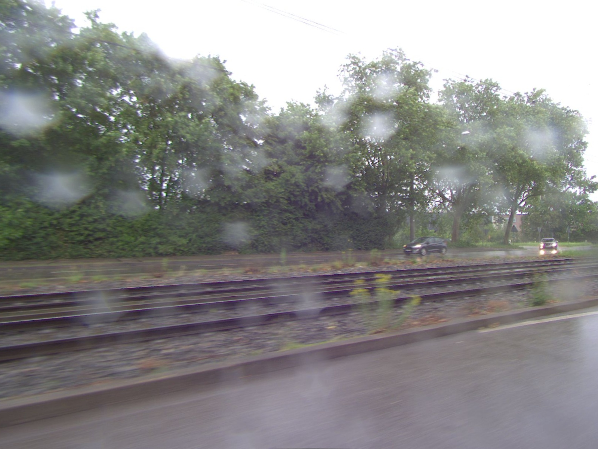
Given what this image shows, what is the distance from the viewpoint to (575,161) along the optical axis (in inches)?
1624

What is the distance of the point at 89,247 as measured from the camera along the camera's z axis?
22.6 m

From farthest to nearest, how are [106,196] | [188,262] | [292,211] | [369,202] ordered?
[369,202] > [292,211] > [188,262] > [106,196]

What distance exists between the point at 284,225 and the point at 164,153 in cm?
1019

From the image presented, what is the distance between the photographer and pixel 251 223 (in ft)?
92.0

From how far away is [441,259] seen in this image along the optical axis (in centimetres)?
1735

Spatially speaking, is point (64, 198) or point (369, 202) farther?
point (369, 202)

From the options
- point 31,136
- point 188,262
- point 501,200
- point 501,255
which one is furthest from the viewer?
point 501,200

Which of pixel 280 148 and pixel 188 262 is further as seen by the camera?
pixel 280 148

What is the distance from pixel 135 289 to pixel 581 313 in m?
9.58

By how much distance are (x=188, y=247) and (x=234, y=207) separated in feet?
14.3

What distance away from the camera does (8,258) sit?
66.6ft

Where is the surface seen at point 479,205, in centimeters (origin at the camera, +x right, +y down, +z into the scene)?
(2682, -263, 5364)

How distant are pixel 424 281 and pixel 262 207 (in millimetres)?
19294

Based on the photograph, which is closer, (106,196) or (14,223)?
(14,223)

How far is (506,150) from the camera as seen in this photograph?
113ft

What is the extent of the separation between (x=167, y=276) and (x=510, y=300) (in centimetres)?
890

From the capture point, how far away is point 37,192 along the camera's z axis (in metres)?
21.9

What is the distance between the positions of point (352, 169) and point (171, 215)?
1768 centimetres

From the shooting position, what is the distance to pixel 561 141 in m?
41.4

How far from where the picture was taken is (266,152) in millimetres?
31729

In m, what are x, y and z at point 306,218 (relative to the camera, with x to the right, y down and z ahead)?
(0.63, -0.47, 30.26)

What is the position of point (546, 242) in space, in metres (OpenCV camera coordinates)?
(29.03, 2.01, 41.99)
